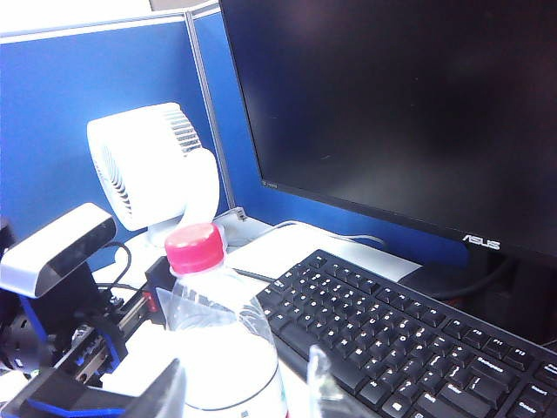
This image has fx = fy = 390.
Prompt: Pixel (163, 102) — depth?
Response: ~33.1 inches

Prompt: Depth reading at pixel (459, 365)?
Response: ~13.8 inches

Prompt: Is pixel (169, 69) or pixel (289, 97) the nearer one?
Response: pixel (289, 97)

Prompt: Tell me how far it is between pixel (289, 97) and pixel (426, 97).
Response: ~6.7 inches

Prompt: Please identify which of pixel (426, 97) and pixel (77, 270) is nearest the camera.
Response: pixel (77, 270)

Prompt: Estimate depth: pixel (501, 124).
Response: ~10.9 inches

